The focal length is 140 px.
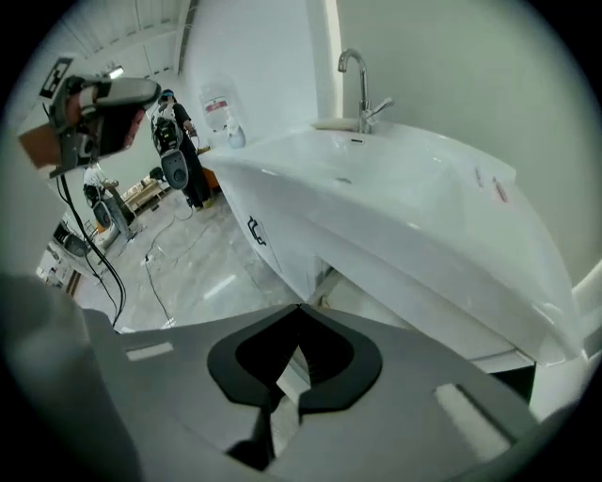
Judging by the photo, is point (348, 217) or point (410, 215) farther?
point (348, 217)

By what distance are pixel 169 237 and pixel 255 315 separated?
2123mm

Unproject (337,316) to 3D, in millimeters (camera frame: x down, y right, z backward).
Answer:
(54, 23, -88)

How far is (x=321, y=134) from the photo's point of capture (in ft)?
1.628

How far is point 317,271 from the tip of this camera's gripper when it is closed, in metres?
0.218

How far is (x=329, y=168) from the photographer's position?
1.659 feet

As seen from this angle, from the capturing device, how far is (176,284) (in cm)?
94.2

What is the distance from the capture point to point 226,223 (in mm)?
1474

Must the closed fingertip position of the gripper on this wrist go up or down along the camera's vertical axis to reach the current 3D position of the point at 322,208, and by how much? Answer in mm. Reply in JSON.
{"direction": "up", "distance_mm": 86}

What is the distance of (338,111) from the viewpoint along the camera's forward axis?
1.872ft

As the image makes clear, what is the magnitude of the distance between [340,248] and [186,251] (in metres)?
1.610

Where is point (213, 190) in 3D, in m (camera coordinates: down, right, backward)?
(-0.754, -1.428, -2.025)

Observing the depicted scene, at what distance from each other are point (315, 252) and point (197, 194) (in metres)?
2.155

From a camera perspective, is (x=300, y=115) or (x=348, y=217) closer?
(x=348, y=217)

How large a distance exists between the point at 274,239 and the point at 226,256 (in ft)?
3.047

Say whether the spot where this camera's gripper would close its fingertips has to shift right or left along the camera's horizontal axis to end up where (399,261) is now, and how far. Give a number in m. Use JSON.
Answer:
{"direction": "right", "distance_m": 0.099}

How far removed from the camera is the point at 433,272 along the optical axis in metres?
0.096

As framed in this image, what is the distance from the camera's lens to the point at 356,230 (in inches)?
5.53

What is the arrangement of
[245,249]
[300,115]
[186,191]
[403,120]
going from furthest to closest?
1. [186,191]
2. [245,249]
3. [300,115]
4. [403,120]

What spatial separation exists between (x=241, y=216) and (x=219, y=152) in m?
0.300

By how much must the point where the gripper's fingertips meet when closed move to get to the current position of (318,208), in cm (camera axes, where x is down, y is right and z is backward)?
(-8.7, 2.6, -6.0)

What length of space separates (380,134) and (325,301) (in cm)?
53.9

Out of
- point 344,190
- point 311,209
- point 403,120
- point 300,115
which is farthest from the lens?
point 300,115

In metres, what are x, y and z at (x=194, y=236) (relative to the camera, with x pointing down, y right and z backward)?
(-0.007, -1.220, -1.381)

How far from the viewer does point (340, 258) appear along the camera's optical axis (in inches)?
8.34

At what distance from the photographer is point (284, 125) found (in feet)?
2.303

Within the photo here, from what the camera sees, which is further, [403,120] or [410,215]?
[403,120]
